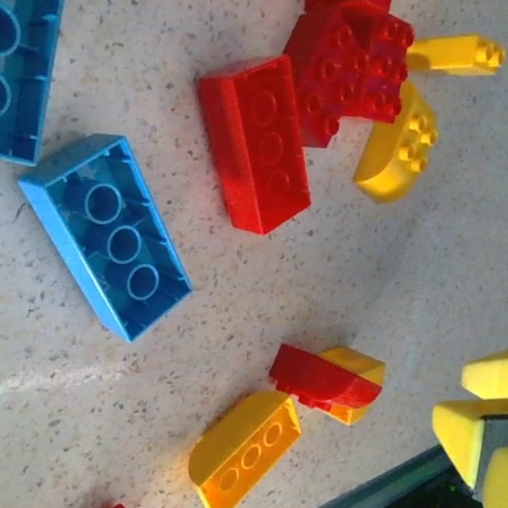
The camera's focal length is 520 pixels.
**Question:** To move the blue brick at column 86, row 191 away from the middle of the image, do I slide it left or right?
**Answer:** left

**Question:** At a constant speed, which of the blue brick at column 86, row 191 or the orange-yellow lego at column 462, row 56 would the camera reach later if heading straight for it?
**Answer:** the orange-yellow lego

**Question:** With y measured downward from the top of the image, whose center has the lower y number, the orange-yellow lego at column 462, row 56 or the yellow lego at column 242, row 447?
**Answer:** the orange-yellow lego

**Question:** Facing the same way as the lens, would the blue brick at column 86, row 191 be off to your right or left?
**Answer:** left

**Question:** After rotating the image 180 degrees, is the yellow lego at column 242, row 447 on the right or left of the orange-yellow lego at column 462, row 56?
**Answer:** right

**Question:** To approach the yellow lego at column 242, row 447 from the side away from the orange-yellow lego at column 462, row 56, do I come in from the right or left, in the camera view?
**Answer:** left

